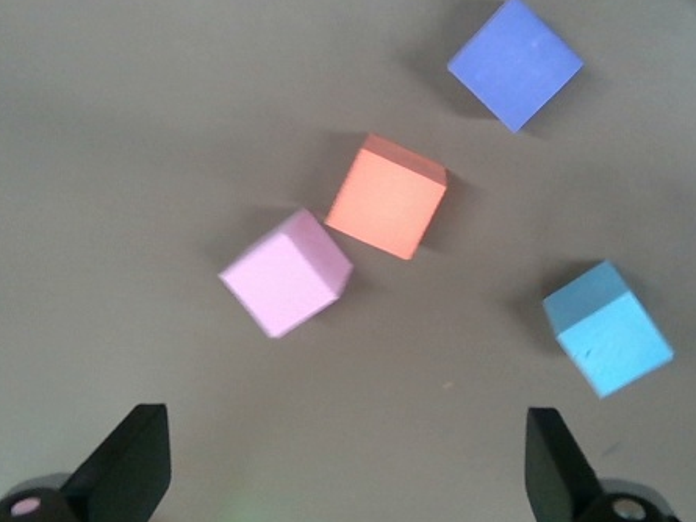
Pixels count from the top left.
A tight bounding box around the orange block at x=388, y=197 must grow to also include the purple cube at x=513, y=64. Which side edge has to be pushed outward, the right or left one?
right
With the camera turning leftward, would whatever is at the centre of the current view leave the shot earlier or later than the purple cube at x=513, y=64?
later
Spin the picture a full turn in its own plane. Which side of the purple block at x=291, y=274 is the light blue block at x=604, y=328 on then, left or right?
right
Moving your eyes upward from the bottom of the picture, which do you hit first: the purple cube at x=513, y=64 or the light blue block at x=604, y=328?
the light blue block
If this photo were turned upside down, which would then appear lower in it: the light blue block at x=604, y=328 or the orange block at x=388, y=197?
the orange block
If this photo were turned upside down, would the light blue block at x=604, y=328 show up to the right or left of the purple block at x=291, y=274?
left
